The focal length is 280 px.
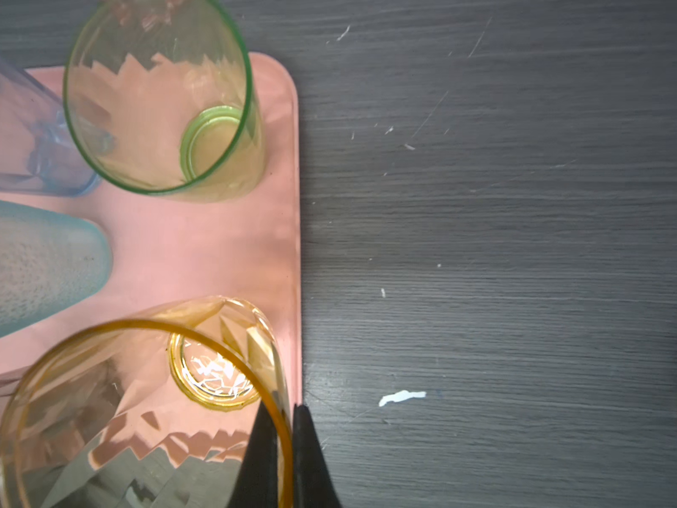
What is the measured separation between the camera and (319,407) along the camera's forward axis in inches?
8.27

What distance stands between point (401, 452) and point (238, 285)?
0.17m

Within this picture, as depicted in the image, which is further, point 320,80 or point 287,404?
point 320,80

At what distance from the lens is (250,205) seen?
201 mm

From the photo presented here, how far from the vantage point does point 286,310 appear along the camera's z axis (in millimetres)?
204

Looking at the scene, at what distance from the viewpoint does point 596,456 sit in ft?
0.73

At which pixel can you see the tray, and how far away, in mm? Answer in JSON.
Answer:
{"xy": [189, 263], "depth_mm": 199}

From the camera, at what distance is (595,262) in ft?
0.72

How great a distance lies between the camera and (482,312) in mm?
215

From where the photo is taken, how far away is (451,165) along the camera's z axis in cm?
21.2

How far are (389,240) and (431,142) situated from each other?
0.229 ft

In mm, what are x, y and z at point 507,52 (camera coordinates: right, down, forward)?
(111, -127, 212)

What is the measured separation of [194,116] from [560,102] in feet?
0.83

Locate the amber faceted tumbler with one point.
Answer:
(144,396)

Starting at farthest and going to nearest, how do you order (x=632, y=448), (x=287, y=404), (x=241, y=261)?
(x=632, y=448) > (x=241, y=261) > (x=287, y=404)

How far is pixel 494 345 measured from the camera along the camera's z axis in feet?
0.71

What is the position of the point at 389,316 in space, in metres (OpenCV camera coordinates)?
(0.034, 0.042, 0.211)

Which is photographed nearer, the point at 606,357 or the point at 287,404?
the point at 287,404

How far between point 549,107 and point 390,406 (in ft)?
0.72
